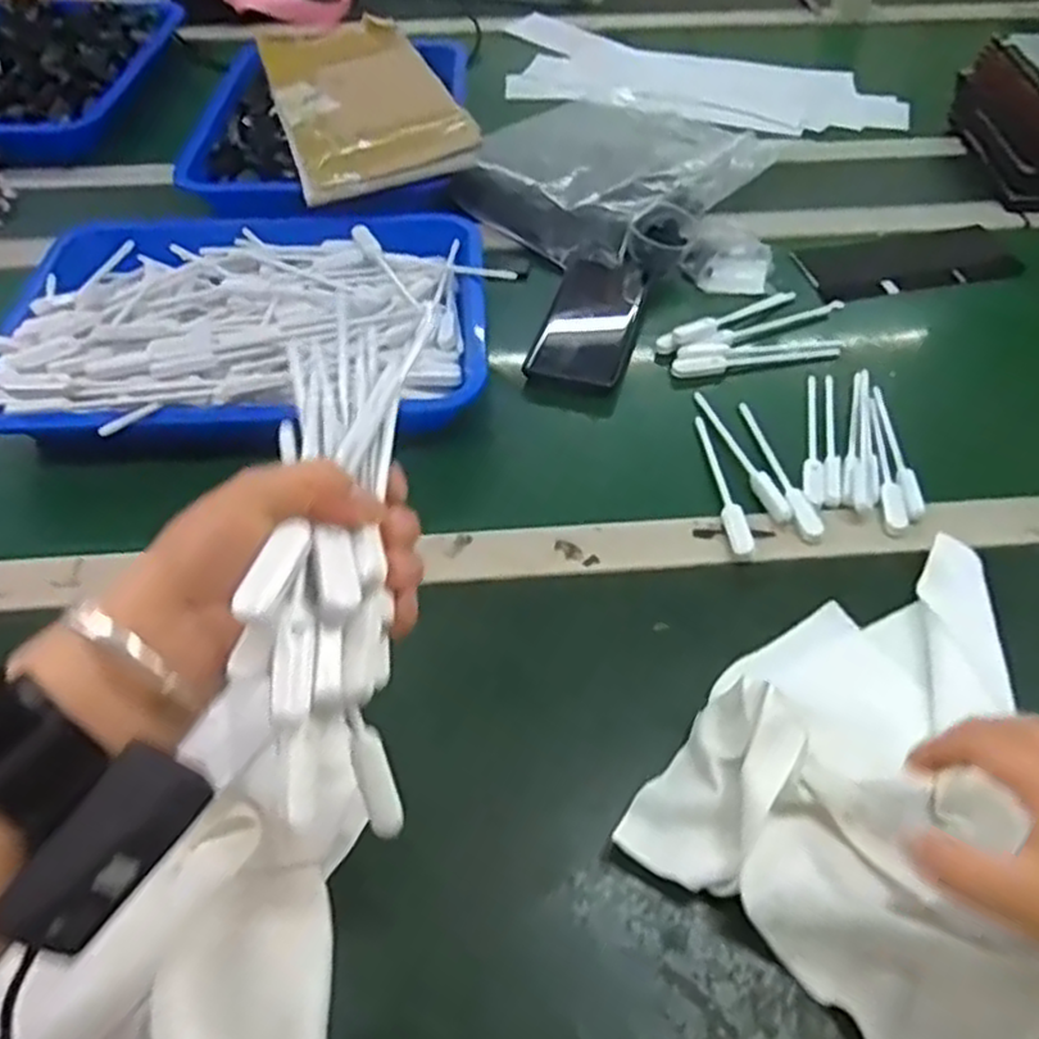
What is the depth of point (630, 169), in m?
0.802
